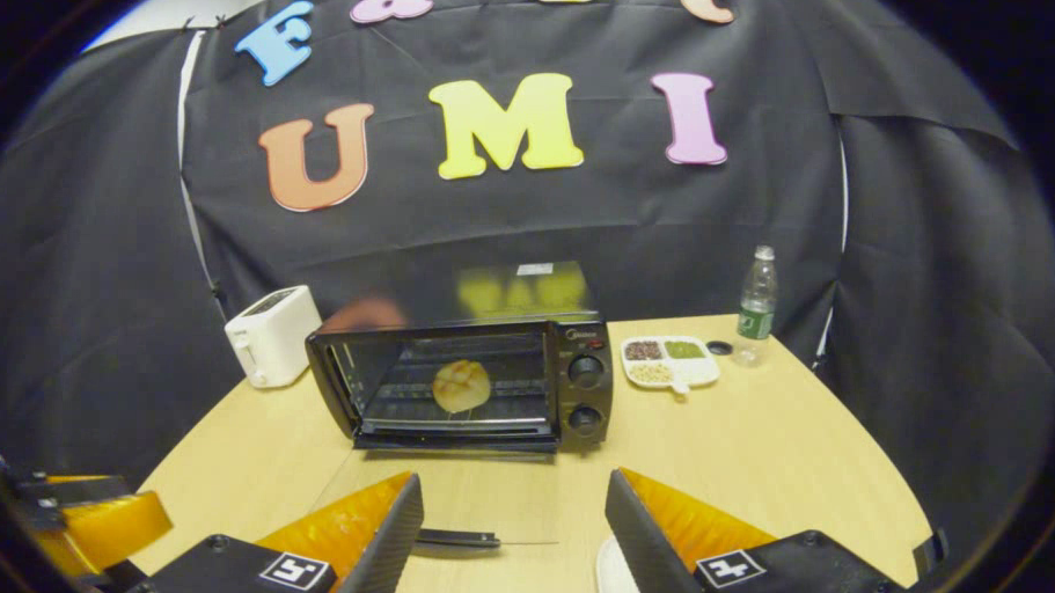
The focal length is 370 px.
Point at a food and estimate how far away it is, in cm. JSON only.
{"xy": [463, 386], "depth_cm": 46.5}
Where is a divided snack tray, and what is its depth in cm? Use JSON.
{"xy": [653, 368], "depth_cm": 55.5}
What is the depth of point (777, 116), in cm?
60.1
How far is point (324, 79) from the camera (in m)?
0.624
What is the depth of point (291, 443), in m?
0.478
